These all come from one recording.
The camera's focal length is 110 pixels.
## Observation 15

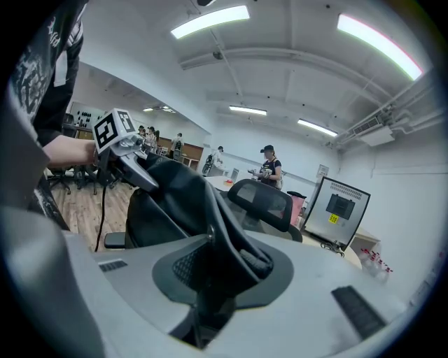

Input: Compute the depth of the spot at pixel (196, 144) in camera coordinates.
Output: 5.27 metres.
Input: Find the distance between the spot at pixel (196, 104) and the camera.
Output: 3.51 metres.
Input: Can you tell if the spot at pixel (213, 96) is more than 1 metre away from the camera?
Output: Yep.
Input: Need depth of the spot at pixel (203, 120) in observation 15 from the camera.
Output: 4.19 metres.
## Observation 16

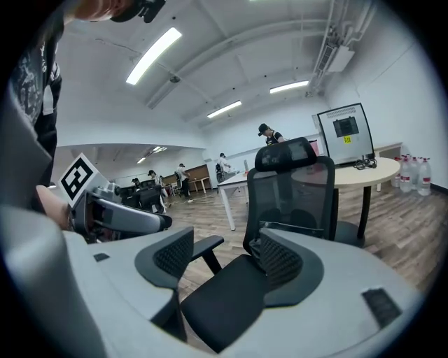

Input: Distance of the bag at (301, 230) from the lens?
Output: 0.37 metres.
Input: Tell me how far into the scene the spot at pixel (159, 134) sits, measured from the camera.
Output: 3.06 metres.
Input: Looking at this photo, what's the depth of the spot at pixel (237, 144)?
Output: 4.75 metres.
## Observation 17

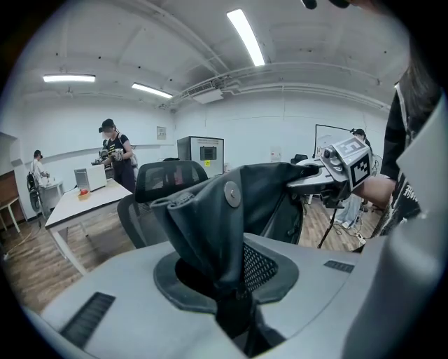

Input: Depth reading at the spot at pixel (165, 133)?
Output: 4.08 metres.
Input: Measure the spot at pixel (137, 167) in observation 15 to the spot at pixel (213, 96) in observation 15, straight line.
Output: 4.70 metres.
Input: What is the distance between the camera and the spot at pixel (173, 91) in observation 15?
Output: 2.49 metres.
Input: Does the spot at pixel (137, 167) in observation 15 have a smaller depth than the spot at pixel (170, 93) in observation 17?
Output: Yep.
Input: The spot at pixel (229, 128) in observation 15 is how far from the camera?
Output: 4.83 metres.
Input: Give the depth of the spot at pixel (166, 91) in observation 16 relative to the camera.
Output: 2.30 metres.
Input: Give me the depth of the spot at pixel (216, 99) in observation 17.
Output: 3.04 metres.
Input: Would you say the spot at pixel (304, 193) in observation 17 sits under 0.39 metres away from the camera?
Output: Yep.
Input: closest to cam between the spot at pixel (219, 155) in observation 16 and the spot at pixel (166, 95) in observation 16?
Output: The spot at pixel (166, 95) in observation 16.
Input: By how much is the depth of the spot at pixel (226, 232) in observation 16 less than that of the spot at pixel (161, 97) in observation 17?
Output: 1.49 metres.
